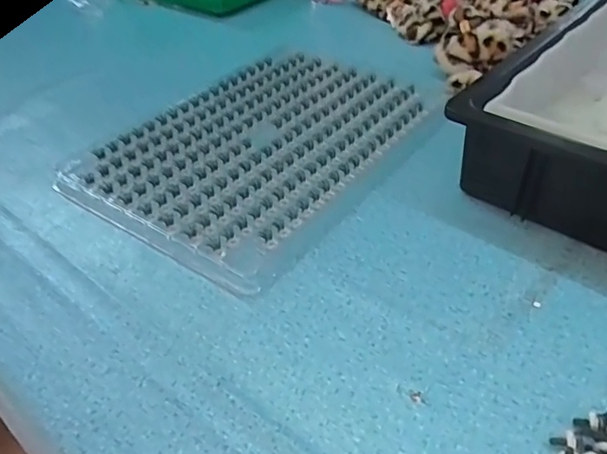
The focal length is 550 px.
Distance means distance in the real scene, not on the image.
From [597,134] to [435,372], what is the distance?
323 millimetres

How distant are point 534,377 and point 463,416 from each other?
5.8cm

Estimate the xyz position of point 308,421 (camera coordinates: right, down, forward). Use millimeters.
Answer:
(3, 120, 339)

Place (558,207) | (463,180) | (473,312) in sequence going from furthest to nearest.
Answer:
(463,180)
(558,207)
(473,312)

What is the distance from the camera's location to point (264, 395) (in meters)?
0.35

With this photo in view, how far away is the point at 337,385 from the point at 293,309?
0.07 m

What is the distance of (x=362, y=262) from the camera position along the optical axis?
44.5 cm

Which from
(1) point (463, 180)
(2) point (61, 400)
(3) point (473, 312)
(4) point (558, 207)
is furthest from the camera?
(1) point (463, 180)

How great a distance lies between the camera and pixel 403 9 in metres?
0.81

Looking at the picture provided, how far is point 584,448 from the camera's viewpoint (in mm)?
315

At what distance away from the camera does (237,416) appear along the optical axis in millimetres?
340

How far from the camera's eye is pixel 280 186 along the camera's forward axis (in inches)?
20.22

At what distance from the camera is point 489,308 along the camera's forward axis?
404 millimetres

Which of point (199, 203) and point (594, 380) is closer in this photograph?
point (594, 380)

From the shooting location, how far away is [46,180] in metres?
0.53

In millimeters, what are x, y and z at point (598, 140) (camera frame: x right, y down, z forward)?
(284, -83, 529)

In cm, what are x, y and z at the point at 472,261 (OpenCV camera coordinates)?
(13.6, 2.8, 44.2)

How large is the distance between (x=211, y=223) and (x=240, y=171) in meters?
0.08

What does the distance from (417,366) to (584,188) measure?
0.694ft

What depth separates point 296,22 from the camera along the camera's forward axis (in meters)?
1.05

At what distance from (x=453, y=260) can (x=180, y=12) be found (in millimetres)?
733

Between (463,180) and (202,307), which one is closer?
(202,307)
